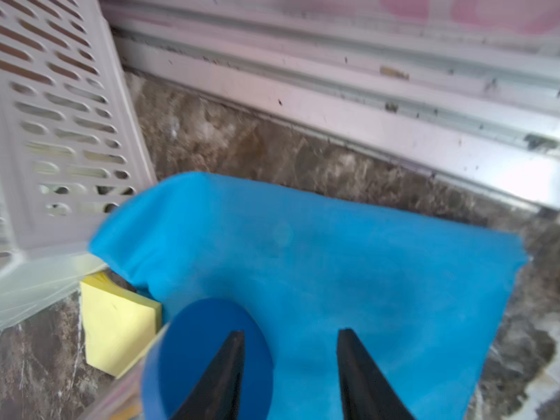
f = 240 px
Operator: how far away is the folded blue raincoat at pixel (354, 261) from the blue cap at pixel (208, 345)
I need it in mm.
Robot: 85 mm.
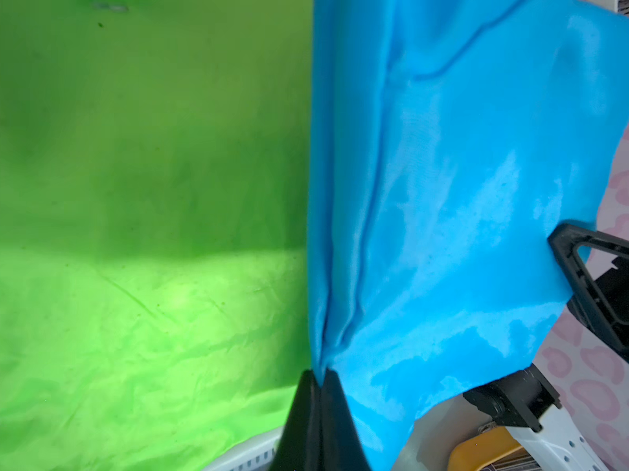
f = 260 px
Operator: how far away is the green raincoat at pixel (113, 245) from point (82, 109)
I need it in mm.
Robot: 47 mm.
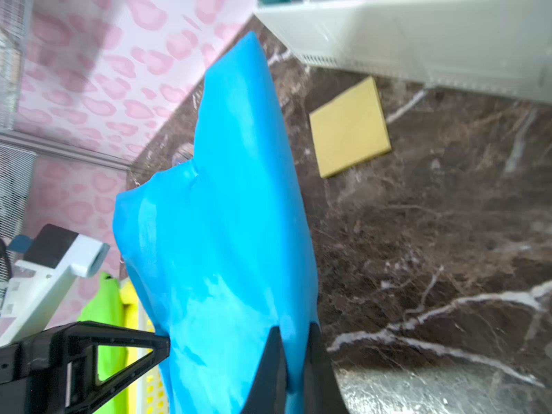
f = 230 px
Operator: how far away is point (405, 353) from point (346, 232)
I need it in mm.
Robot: 108 mm.
